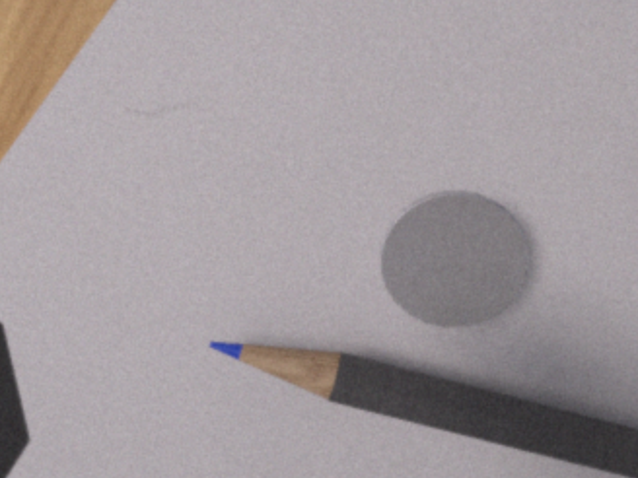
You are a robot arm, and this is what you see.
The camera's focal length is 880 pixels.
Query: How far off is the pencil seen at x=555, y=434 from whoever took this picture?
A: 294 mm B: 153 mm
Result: B
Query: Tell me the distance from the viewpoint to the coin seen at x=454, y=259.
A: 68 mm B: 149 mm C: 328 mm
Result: B
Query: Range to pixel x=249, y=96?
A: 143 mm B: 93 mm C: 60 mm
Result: A
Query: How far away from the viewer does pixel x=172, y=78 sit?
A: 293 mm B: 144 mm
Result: B
